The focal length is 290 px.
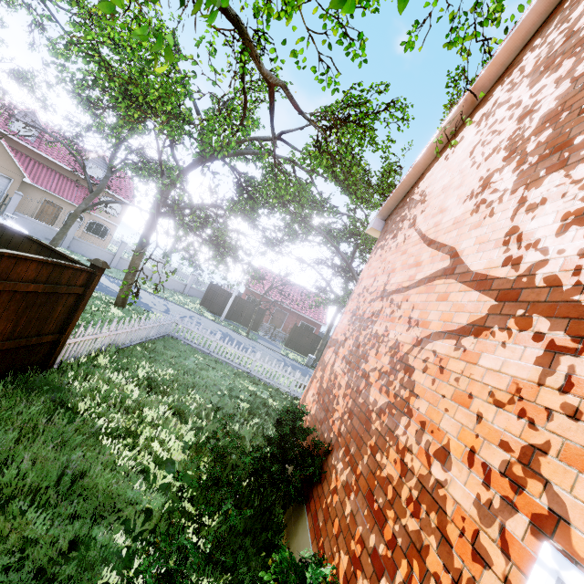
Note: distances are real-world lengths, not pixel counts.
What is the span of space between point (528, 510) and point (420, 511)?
95 cm

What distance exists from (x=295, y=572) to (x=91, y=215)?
38.8 m

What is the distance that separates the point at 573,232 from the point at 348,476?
3485 millimetres

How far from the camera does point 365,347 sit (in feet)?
17.2

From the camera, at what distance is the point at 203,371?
10273mm

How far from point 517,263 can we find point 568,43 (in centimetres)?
324

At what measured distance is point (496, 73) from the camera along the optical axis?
5176mm

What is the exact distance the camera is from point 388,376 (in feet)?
13.0

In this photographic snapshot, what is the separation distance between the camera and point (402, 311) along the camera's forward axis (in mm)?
4469

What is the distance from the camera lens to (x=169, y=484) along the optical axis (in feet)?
14.8

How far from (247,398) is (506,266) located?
894cm

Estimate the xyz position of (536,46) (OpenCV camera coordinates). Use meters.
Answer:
(3.69, -3.70, 4.41)

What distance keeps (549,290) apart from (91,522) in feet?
17.6

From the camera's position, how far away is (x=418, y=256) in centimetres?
489

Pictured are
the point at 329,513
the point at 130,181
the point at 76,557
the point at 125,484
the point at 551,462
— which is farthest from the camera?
the point at 130,181

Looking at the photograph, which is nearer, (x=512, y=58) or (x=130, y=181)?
(x=512, y=58)

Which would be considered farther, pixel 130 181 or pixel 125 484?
pixel 130 181

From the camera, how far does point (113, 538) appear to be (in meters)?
3.30

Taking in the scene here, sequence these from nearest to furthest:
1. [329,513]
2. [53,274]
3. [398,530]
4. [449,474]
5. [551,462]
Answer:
[551,462], [449,474], [398,530], [329,513], [53,274]

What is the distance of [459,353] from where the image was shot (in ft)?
9.30

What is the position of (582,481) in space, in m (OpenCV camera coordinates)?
(1.50, 0.98, 1.51)

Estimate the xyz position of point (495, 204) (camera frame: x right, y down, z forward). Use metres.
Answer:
(2.41, -1.03, 3.46)

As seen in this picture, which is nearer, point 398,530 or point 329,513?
point 398,530
